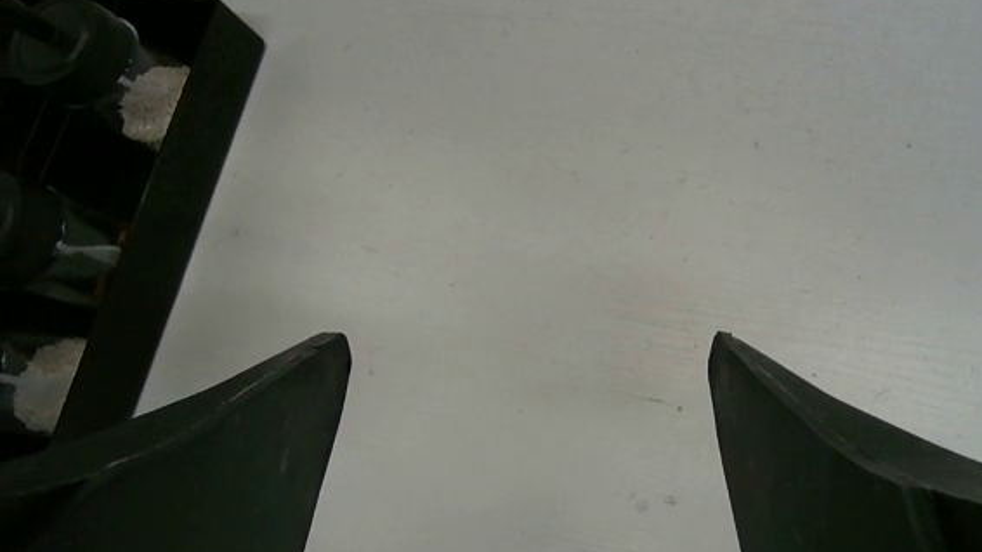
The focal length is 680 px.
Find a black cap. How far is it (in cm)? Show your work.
Pixel: (78, 75)
Edge pixels: (47, 93), (96, 5)
Span in pixels = sqrt((96 - 47)**2 + (93 - 5)**2) = 101 px
Actual span ~ 5.8 cm
Distance from the camera = focal length * actual span / span in pixels = 680 * 5.8 / 101 = 39.0 cm
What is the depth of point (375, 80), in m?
0.467
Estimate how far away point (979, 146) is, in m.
0.368
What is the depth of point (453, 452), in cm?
38.9
